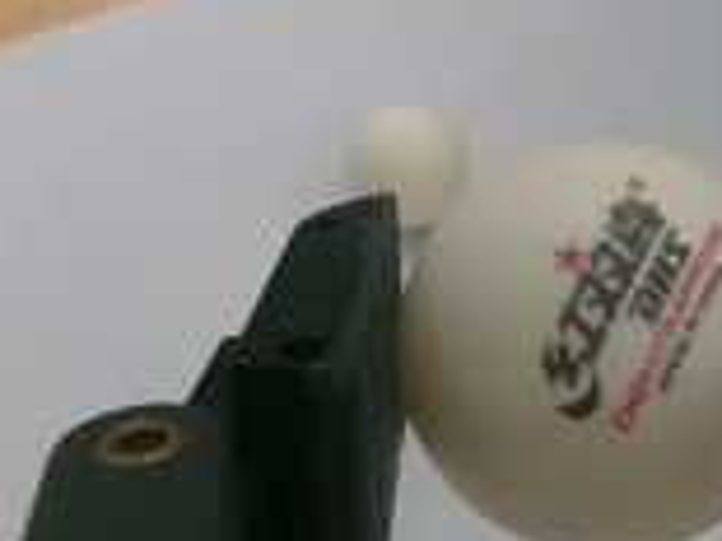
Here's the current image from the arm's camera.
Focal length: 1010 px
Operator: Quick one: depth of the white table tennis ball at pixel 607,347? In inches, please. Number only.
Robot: 3.8
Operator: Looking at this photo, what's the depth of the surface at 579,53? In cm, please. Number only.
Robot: 43.3
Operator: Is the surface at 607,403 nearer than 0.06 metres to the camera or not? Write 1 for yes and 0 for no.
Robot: 0
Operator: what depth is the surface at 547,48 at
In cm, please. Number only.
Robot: 43.5
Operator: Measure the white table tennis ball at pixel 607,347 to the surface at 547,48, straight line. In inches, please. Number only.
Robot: 14.1
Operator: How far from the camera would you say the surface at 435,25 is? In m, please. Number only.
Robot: 0.447
